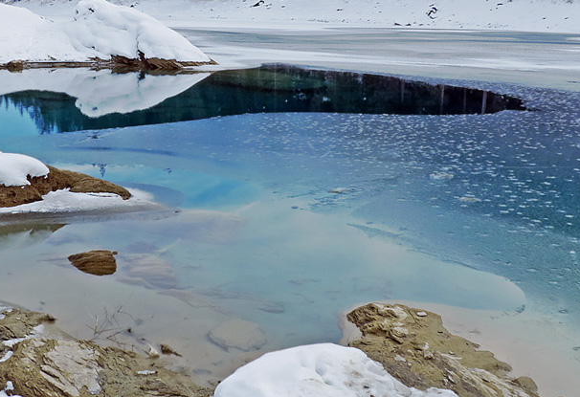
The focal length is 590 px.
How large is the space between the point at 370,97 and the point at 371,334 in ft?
41.6

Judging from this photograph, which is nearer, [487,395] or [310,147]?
[487,395]

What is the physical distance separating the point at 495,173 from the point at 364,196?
2318 mm

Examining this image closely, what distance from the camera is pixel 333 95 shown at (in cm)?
1705

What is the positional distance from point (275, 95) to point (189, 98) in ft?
8.18

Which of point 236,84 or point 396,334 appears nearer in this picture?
point 396,334

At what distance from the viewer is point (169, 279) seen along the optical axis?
5475 mm

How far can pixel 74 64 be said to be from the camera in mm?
22987

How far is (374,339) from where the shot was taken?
15.0 feet

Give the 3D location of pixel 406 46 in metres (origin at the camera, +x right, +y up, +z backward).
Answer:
(5.62, 7.58, -29.79)

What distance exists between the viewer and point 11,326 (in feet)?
13.7

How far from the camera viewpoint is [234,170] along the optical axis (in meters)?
9.43

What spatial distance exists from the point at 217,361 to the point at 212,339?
325 millimetres

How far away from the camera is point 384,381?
339 centimetres

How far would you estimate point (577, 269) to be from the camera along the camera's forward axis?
20.1 ft

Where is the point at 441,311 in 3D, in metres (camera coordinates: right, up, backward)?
(1.26, -0.95, -5.27)

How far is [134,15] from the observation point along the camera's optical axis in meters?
23.8

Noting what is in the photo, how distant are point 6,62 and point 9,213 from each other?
17.5m

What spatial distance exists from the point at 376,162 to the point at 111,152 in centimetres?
473

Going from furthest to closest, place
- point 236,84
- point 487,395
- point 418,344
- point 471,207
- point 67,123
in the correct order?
1. point 236,84
2. point 67,123
3. point 471,207
4. point 418,344
5. point 487,395

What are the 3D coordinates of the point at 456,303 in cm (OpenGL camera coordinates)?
(142, -91, -543)

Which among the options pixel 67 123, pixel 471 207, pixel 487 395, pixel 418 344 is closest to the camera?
pixel 487 395

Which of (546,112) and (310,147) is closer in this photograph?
(310,147)
